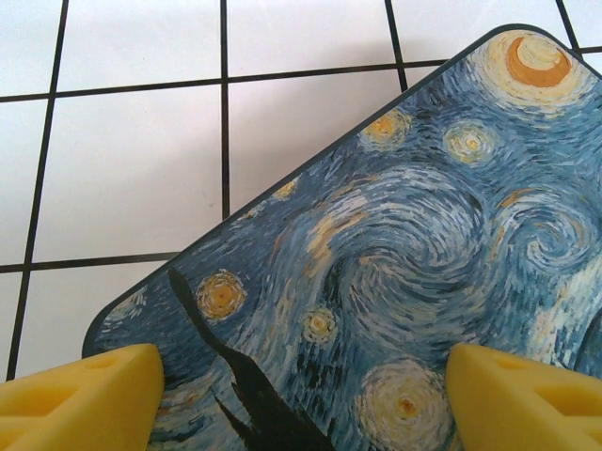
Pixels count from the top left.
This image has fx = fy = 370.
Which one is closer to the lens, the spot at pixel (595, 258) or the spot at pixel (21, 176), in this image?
Looking at the spot at pixel (595, 258) and the spot at pixel (21, 176), the camera sits closer to the spot at pixel (595, 258).
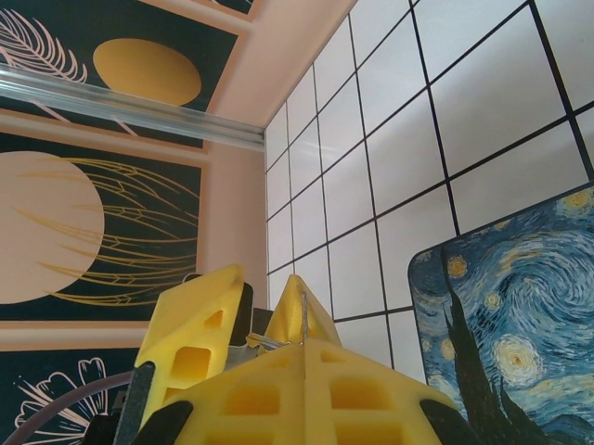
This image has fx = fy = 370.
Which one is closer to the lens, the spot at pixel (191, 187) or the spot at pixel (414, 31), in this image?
Looking at the spot at pixel (191, 187) and the spot at pixel (414, 31), the camera sits closer to the spot at pixel (414, 31).
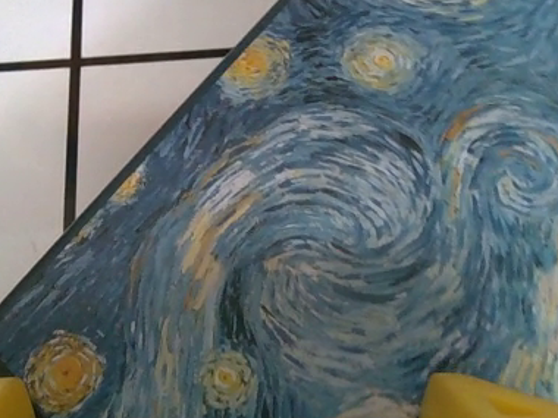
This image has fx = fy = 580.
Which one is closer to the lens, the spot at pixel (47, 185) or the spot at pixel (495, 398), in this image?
Looking at the spot at pixel (47, 185) and the spot at pixel (495, 398), the camera sits closer to the spot at pixel (495, 398).
